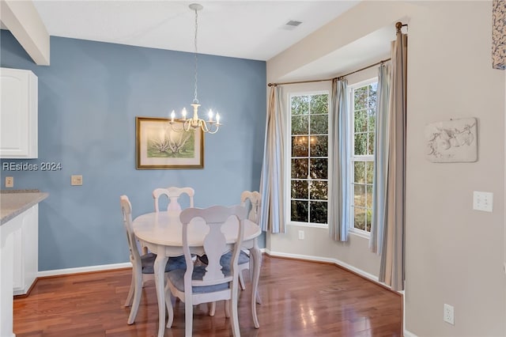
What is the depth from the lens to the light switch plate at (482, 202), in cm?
207.0
